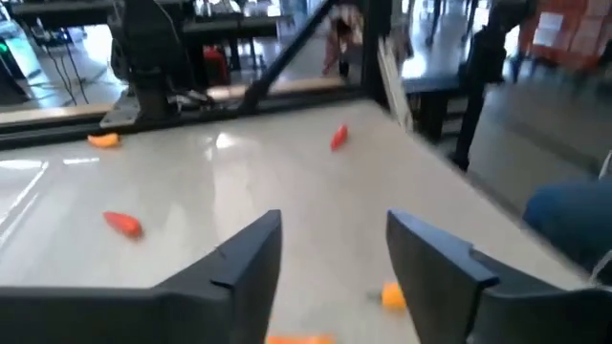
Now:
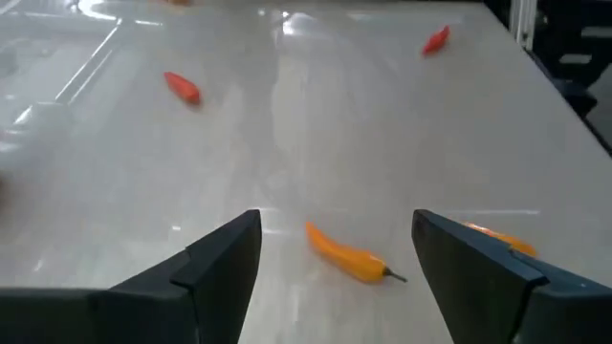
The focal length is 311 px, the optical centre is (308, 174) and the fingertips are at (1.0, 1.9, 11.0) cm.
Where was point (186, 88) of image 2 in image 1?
[127, 223]
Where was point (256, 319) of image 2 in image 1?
out of view
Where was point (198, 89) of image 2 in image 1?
[139, 221]
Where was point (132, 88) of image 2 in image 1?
[67, 230]
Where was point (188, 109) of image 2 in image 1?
[131, 242]
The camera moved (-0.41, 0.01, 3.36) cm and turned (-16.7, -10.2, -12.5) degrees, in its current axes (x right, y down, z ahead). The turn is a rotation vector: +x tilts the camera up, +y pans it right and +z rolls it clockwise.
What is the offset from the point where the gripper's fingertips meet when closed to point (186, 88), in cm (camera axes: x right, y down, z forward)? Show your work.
In image 1: (127, 223)
Lens distortion: small, but the parallax is too slight for a reliable depth
Depth by eye ≈ 27.5 cm
Right of the camera = (x - centre x) * depth / focal length = (186 - 308) * 27.5 / 311 = -10.8 cm
Down from the camera = (y - centre y) * depth / focal length = (88 - 174) * 27.5 / 311 = -7.6 cm
Offset = (right, down, depth) - fingertips = (-10.8, -7.6, 27.5) - (1.0, 1.9, 11.0) = (-11.8, -9.5, 16.5) cm
Between the fingers? no
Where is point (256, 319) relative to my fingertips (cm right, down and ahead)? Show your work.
In image 1: out of view, so can't triangulate
Depth by eye ≈ 16.6 cm
Right of the camera = (x - centre x) * depth / focal length = (256 - 308) * 16.6 / 311 = -2.8 cm
Down from the camera = (y - centre y) * depth / focal length = (319 - 174) * 16.6 / 311 = 7.7 cm
Offset = (right, down, depth) - fingertips = (-2.8, 7.7, 16.6) - (1.0, 1.9, 11.0) = (-3.8, 5.8, 5.6) cm
Between the fingers? no
